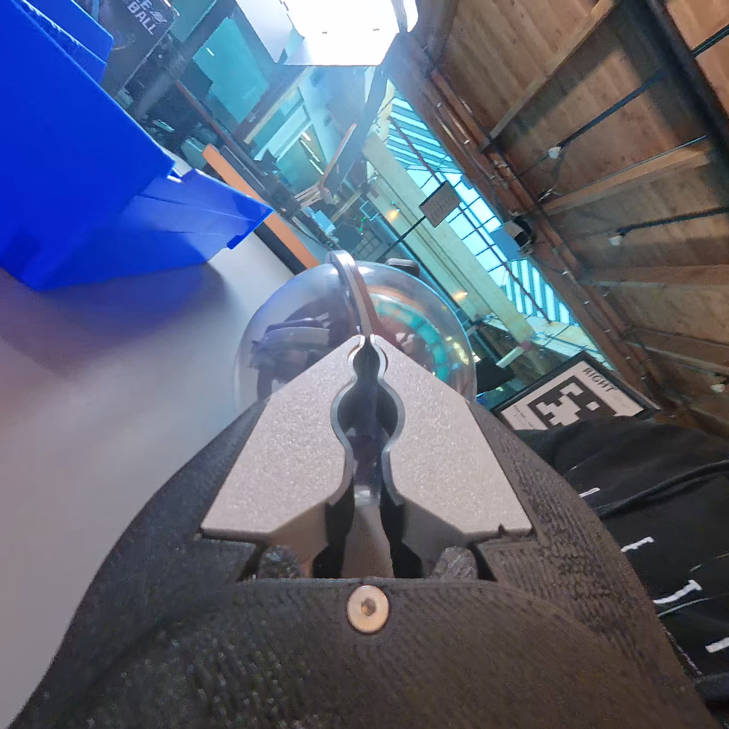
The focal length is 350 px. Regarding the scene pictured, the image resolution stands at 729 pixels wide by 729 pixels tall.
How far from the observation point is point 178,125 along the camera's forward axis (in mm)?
3316

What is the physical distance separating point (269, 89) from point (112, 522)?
592.9 cm

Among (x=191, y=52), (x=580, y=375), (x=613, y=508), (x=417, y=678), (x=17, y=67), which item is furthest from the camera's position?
(x=580, y=375)

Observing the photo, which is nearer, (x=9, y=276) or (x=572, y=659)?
(x=572, y=659)

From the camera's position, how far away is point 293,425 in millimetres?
88

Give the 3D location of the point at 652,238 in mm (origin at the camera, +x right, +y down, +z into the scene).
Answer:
(3214, -1405, 3873)

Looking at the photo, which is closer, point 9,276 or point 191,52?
point 9,276

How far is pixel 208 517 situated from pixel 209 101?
5.678 metres

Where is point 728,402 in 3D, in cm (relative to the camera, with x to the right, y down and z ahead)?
(501.5, 54.1, 471.6)

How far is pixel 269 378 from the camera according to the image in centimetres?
16.8

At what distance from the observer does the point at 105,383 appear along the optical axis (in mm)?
178

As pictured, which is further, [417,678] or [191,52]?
[191,52]

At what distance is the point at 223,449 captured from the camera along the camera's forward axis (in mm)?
81

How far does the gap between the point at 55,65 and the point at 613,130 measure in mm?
4517

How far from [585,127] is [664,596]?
14.876ft

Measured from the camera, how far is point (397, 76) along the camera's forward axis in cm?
481.0

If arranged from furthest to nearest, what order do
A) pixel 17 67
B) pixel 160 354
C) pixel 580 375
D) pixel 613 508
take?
pixel 580 375 > pixel 613 508 > pixel 160 354 > pixel 17 67

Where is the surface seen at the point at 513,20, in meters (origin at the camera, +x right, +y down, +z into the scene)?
(1.409, -3.248, 3.339)

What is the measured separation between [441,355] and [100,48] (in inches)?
18.23

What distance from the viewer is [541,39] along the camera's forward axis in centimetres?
326.1

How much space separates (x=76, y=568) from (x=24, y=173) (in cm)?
17.2

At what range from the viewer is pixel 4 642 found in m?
0.092

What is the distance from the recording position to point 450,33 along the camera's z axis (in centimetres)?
416.1
